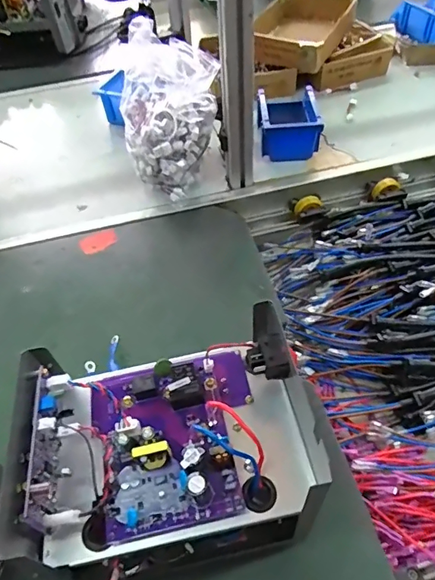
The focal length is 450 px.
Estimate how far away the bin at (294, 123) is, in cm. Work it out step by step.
Opposite edges: (306, 86), (306, 160)
Actual size ≈ 13.3 cm
Size in the image = 160 - 86 = 74 px
Distance from the camera = focal length · actual size / size in the image = 450 · 13.3 / 74 = 80.9 cm
